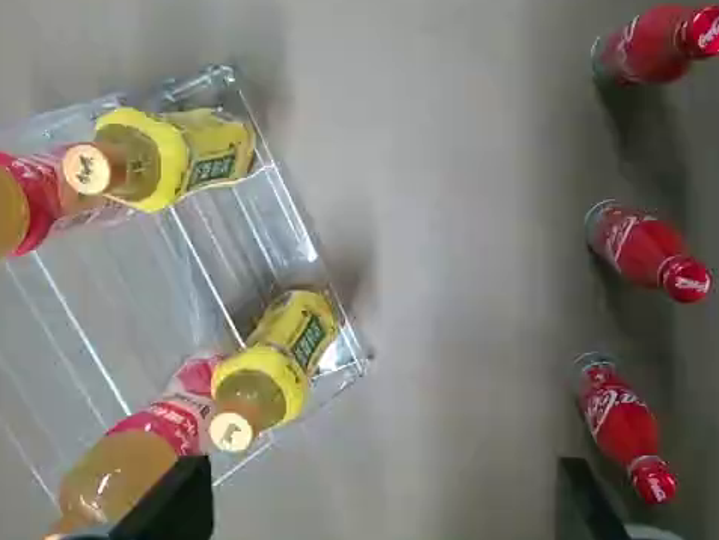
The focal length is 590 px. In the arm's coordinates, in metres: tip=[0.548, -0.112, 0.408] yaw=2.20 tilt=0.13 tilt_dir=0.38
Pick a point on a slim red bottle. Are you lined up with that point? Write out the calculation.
Slim red bottle: at (621, 426)
Where the gripper would land: (431, 222)
Gap right in the picture: about 0.154 m
Gap up in the picture: about -0.145 m
Picture right, in the arm's axes = (cos(yaw), sin(yaw)) = (cos(2.20), sin(2.20)) = (-0.589, 0.808)
Picture up, in the arm's axes = (-sin(yaw), cos(yaw)) = (-0.808, -0.589)
Move = gap right * picture right + gap up * picture up = 0.154 * (-0.589, 0.808) + (-0.145) * (-0.808, -0.589) = (0.026, 0.210) m
Goal = tip + move = (0.548, -0.112) + (0.026, 0.210) = (0.574, 0.098) m
Length of the move = sqrt(0.026^2 + 0.210^2) = 0.212 m
Lined up (within 0.02 m)? 0.212 >= 0.02, so no
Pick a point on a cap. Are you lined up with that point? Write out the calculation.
Cap: at (709, 33)
Where the gripper would land: (431, 222)
Gap right in the picture: about 0.164 m
Gap up in the picture: about 0.138 m
Picture right, in the arm's axes = (cos(yaw), sin(yaw)) = (cos(2.20), sin(2.20)) = (-0.589, 0.808)
Picture up, in the arm's axes = (-sin(yaw), cos(yaw)) = (-0.808, -0.589)
Move = gap right * picture right + gap up * picture up = 0.164 * (-0.589, 0.808) + 0.138 * (-0.808, -0.589) = (-0.208, 0.051) m
Goal = tip + move = (0.548, -0.112) + (-0.208, 0.051) = (0.340, -0.061) m
Length of the move = sqrt((-0.208)^2 + 0.051^2) = 0.214 m
Lined up (within 0.02 m)? 0.214 >= 0.02, so no
